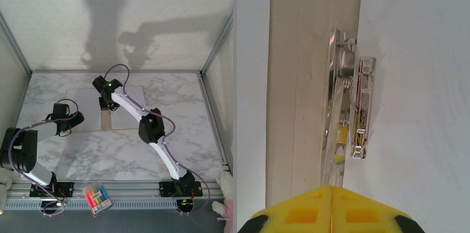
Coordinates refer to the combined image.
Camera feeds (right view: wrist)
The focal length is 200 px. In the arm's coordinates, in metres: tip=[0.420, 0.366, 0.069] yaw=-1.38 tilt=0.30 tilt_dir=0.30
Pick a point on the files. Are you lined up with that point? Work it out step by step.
Files: at (296, 109)
Going straight down, the gripper lands at: (334, 161)
Gap right in the image ≈ -0.027 m
Gap up in the image ≈ 0.039 m
Image right, in the arm's axes = (cos(yaw), sin(yaw)) = (cos(-1.38), sin(-1.38)) = (0.190, -0.982)
Image up, in the arm's axes = (-sin(yaw), cos(yaw)) = (0.982, 0.190)
Move = gap right * image right + gap up * image up = -0.027 * (0.190, -0.982) + 0.039 * (0.982, 0.190) = (0.033, 0.034) m
New position = tip + move = (0.420, 0.366) + (0.033, 0.034) = (0.453, 0.400) m
Distance to move = sqrt(0.033^2 + 0.034^2) = 0.047 m
Lined up (within 0.02 m)? 0.047 >= 0.02, so no
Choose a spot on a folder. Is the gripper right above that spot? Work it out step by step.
Folder: at (296, 89)
Going straight down, the gripper lands at: (334, 161)
Gap right in the image ≈ -0.027 m
Gap up in the image ≈ 0.052 m
Image right, in the arm's axes = (cos(yaw), sin(yaw)) = (cos(-1.38), sin(-1.38)) = (0.190, -0.982)
Image up, in the arm's axes = (-sin(yaw), cos(yaw)) = (0.982, 0.190)
Move = gap right * image right + gap up * image up = -0.027 * (0.190, -0.982) + 0.052 * (0.982, 0.190) = (0.046, 0.036) m
New position = tip + move = (0.420, 0.366) + (0.046, 0.036) = (0.466, 0.402) m
Distance to move = sqrt(0.046^2 + 0.036^2) = 0.058 m
Lined up (within 0.02 m)? 0.058 >= 0.02, so no
